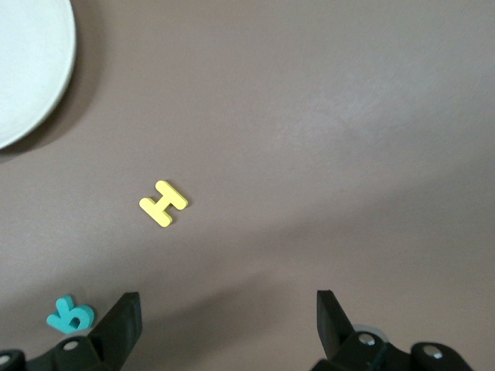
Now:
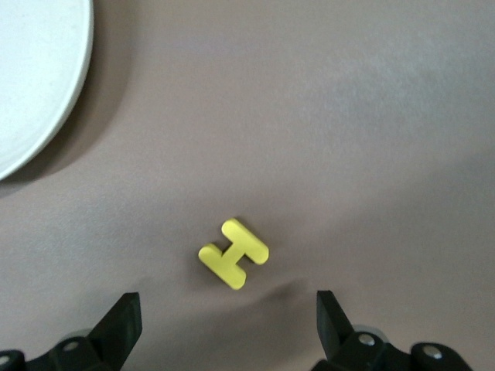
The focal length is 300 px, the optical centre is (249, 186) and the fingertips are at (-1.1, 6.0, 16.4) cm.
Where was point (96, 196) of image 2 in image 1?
[70, 164]
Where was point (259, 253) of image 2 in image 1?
[180, 203]
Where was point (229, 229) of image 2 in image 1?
[160, 186]
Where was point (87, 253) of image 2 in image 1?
[60, 204]
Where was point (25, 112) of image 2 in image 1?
[22, 105]
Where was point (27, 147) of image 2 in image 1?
[24, 126]
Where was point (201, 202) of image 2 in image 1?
[144, 169]
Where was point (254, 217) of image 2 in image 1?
[180, 180]
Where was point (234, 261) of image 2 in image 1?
[163, 208]
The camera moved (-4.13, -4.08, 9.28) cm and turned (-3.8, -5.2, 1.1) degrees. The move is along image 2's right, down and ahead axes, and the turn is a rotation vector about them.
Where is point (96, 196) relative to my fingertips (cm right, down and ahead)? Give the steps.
Match in image 1: (70, 164)
Lens distortion: small
Corrected for the turn = (70, 164) rotated by (3.8, 5.2, -1.1) degrees = (104, 148)
Parallax in y = 148 − 196 = -48 px
Pixels from centre = 148 − 186 = -38 px
Depth = (focal length × move down − pixels from centre × move ahead) ÷ parallax = (300 × (-4.08) − (-38) × 9.28) ÷ (-48) = (-1224 − (-352.64)) ÷ (-48) = -871.36 ÷ (-48) = 18.2 cm
Right of the camera = (x − centre x) × depth ÷ focal length = (96 − 249) × 18.2 ÷ 300 = -9.3 cm
Down from the camera = (y − centre y) × depth ÷ focal length = (196 − 186) × 18.2 ÷ 300 = 0.6 cm
Offset = (right, down, depth) − fingertips = (-9.3, 0.6, 18.2) − (-1.1, 6.0, 16.4) = (-8.2, -5.4, 1.8) cm
If I closed now, would that point be between the fingertips? no
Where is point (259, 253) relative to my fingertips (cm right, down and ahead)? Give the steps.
Match in image 1: (180, 203)
Lens distortion: small
Corrected for the turn = (180, 203) rotated by (3.8, 5.2, -1.1) degrees = (208, 184)
Parallax in y = 184 − 253 = -69 px
Pixels from centre = 184 − 186 = -2 px
Depth = (focal length × move down − pixels from centre × move ahead) ÷ parallax = (300 × (-4.08) − (-2) × 9.28) ÷ (-69) = (-1224 − (-18.56)) ÷ (-69) = -1205.44 ÷ (-69) = 17.5 cm
Right of the camera = (x − centre x) × depth ÷ focal length = (259 − 249) × 17.5 ÷ 300 = 0.6 cm
Down from the camera = (y − centre y) × depth ÷ focal length = (253 − 186) × 17.5 ÷ 300 = 3.9 cm
Offset = (right, down, depth) − fingertips = (0.6, 3.9, 17.5) − (-1.1, 6.0, 16.4) = (1.7, -2.1, 1.1) cm
If I closed now, would that point be between the fingertips? no
